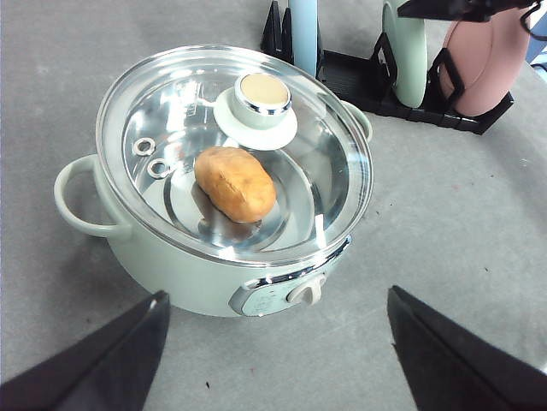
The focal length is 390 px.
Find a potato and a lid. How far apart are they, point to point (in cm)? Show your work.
Potato: pixel (232, 177), depth ≈ 36.9 cm
Lid: pixel (158, 111), depth ≈ 37.8 cm
Offset in the image plane ≈ 9.7 cm
Depth offset = 37.8 − 36.9 = 0.9 cm
Distance = √(offset in the image plane² + depth offset²) = √(9.7² + 0.9²) = 9.7 cm
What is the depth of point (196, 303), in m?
0.346
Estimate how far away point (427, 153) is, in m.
0.635
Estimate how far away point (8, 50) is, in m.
0.505
